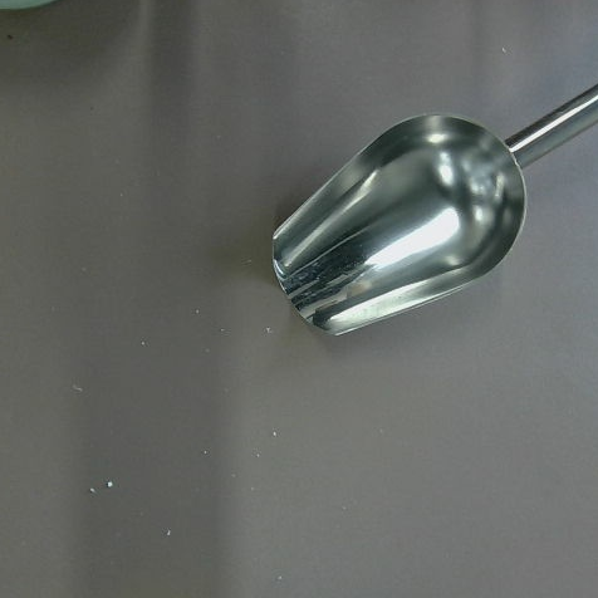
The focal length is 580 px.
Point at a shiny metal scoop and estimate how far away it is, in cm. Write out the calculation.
Pixel: (420, 215)
Edge pixels: (428, 116), (519, 231)
Apparent size = √((519 − 428)² + (231 − 116)²) = 147 px
True size ≈ 8.2 cm
Depth = focal length × true size / apparent size = 580 × 8.2 / 147 = 32.4 cm
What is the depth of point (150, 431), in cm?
35.0
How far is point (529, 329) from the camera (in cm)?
35.9
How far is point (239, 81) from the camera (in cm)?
35.4
